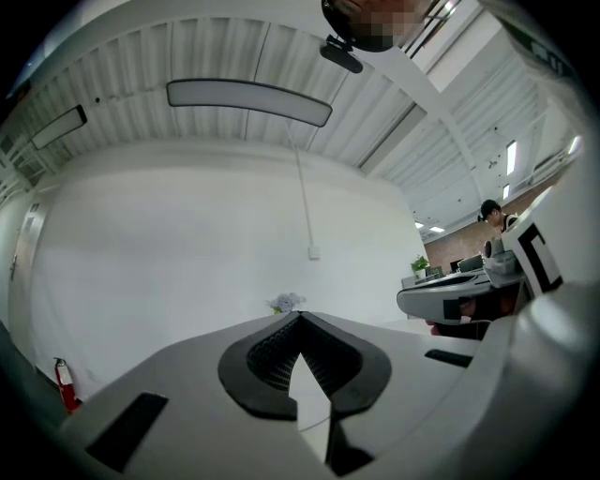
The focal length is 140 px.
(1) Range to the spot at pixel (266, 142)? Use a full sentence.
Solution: The spot at pixel (266, 142) appears at a camera distance of 1383 mm.
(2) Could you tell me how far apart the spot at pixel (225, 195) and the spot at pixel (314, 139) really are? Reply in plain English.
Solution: Straight-line distance, the spot at pixel (225, 195) to the spot at pixel (314, 139): 1173 mm.
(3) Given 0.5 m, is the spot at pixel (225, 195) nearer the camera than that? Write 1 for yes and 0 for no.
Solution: 0
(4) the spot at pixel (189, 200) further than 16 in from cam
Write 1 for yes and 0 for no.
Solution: 1
